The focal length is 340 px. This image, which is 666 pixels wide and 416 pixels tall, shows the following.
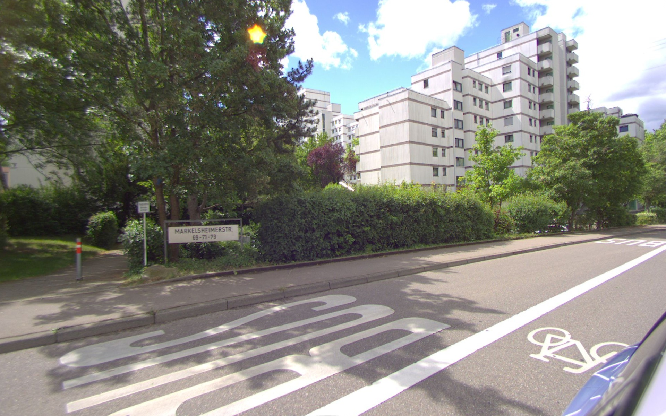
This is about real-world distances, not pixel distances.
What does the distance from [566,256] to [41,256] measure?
68.6ft

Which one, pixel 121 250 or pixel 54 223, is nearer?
pixel 121 250

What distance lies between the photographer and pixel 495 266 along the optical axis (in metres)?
8.85

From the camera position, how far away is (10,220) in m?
20.8

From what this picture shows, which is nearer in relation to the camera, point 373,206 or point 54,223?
point 373,206

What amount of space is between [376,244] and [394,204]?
1.38 m

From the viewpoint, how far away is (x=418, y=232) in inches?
469

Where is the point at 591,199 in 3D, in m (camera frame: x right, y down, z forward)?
(16.90, -0.30, 22.13)

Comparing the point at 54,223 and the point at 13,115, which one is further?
the point at 54,223

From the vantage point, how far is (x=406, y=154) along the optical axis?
45.9 metres

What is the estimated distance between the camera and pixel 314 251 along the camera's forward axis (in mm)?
8856

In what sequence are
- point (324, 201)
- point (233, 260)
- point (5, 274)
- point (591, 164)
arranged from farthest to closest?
point (591, 164) → point (5, 274) → point (324, 201) → point (233, 260)

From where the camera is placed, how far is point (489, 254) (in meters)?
10.5

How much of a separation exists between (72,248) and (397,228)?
17.6 m

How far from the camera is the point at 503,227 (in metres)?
16.8

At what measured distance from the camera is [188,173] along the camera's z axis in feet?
29.4

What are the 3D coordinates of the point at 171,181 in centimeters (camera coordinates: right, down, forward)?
(-376, -52, 825)

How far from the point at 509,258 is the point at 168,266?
9314 mm

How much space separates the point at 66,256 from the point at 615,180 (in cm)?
3039

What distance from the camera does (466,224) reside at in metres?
13.7

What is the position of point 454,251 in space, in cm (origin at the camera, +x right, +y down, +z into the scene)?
(408, 149, 1120)

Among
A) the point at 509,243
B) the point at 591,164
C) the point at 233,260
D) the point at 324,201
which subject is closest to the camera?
the point at 233,260

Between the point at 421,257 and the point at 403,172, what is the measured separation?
37717mm
